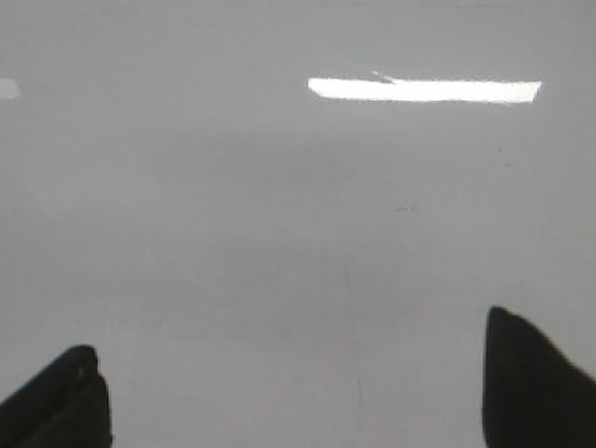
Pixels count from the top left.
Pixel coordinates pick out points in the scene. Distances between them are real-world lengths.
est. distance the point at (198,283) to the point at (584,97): 8.3 inches
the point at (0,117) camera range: 13.7 inches
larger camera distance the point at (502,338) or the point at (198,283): the point at (198,283)
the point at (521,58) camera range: 12.2 inches
